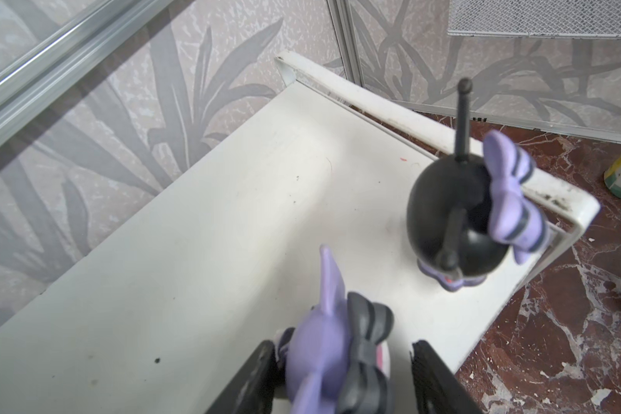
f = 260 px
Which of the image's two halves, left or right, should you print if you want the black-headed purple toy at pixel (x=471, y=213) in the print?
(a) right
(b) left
a

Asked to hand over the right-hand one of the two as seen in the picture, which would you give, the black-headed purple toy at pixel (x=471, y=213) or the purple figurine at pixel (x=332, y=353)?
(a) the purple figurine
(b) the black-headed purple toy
b

